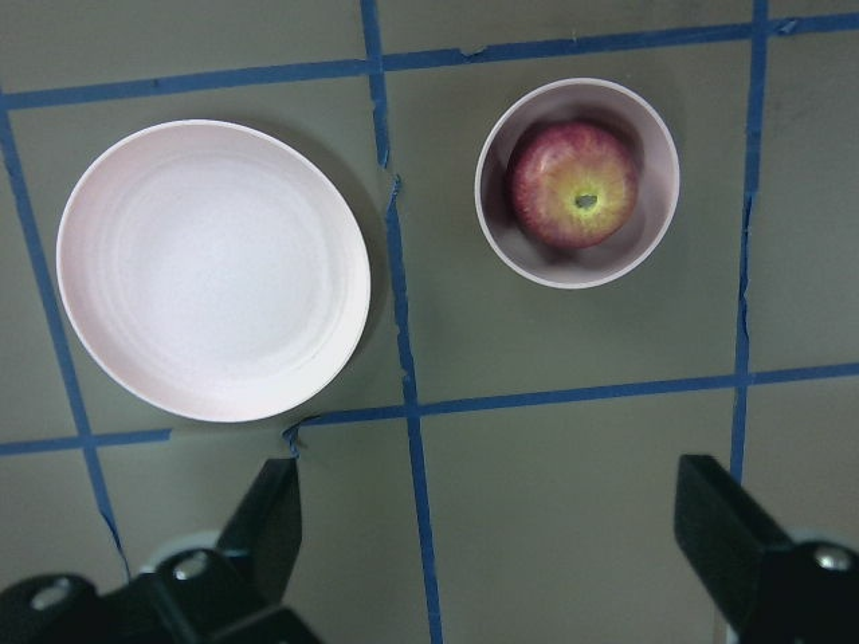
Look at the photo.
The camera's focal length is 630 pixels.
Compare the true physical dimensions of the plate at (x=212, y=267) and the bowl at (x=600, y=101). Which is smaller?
bowl
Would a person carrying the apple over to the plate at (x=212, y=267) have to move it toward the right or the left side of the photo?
left
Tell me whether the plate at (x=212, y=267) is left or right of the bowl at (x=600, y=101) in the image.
left
